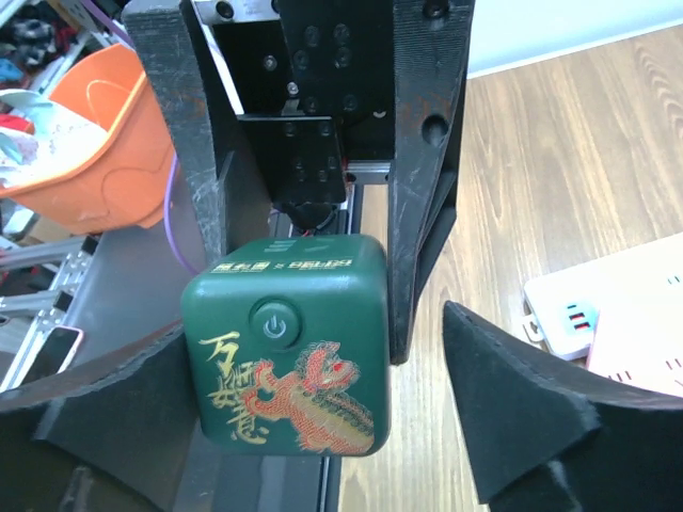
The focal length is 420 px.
Prompt: How far in front of the tool tip does the long white power strip @ (566, 299) sit along the approach axis, ignoring sideways offset?
[A] 22.8 centimetres
[B] 14.4 centimetres
[C] 9.2 centimetres
Response: [B]

Prompt: how far is the long white power strip @ (566, 299) off the gripper centerline, left or right?
[A] left: 21.7 centimetres
[B] right: 21.7 centimetres
Response: [B]

